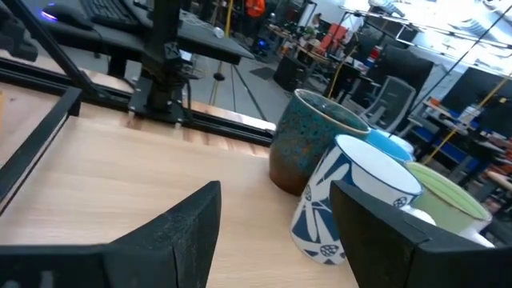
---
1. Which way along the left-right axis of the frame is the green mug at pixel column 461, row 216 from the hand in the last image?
Right
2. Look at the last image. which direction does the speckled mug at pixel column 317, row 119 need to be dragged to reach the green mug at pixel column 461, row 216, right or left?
Right
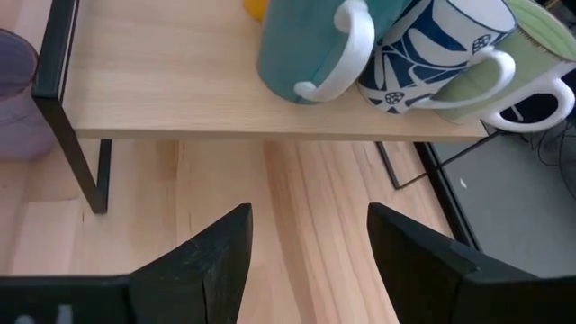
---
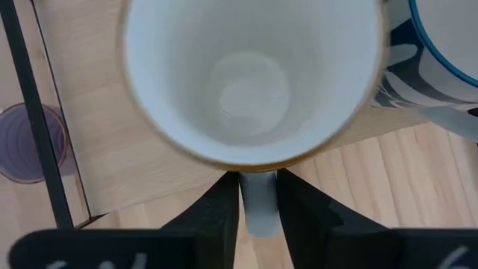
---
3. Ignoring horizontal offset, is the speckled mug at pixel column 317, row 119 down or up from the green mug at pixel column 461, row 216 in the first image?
Up
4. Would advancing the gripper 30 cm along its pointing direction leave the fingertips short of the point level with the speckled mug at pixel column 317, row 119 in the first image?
Nope
